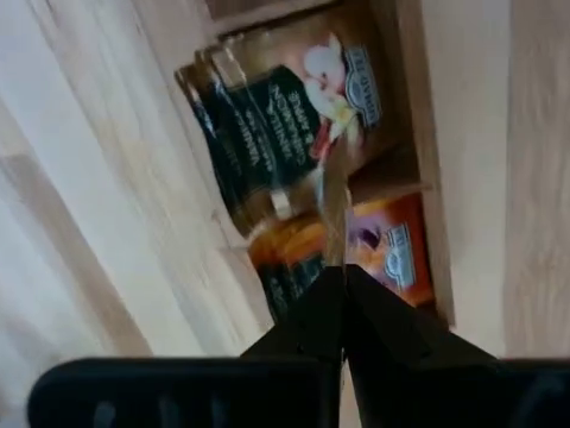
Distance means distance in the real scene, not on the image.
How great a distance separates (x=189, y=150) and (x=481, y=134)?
153mm

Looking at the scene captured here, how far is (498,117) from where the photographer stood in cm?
17.8

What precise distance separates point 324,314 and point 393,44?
0.439 feet

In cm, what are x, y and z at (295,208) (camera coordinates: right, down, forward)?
(0.4, -0.2, 15.0)

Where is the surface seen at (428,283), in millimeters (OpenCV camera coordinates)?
(70, 34, 182)

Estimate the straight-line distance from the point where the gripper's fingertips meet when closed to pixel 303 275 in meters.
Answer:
0.041

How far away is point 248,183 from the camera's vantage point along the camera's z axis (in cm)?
14.8

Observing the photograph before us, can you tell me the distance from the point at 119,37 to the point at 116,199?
0.095 metres

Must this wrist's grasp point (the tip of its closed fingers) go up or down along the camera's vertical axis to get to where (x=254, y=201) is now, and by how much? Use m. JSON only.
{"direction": "up", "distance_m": 0.025}

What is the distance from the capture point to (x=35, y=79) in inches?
8.24

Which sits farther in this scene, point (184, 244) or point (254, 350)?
point (184, 244)

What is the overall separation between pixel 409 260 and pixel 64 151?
0.662 ft

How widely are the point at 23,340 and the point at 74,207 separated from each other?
170mm

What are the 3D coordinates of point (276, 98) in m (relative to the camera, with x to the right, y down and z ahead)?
(-0.003, -0.042, 0.142)

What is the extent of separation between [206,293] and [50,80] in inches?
6.20

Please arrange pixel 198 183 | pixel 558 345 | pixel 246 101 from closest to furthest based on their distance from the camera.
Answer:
pixel 246 101, pixel 198 183, pixel 558 345

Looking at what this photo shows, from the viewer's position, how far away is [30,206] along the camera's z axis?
0.257 metres

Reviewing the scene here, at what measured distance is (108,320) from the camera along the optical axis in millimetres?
308

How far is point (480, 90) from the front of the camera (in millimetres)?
173

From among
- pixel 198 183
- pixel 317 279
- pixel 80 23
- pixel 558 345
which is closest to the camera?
pixel 317 279

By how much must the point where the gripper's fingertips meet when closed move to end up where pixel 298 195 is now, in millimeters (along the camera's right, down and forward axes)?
(-11, -27, 42)

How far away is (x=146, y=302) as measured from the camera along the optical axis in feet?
0.951

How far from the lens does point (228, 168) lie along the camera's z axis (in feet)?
0.480

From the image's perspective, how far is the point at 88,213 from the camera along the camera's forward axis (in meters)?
0.253

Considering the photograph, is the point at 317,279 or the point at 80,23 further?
the point at 80,23

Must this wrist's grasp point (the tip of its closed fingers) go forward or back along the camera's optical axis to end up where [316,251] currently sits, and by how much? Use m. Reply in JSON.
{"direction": "forward", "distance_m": 0.039}

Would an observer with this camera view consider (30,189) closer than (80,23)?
No
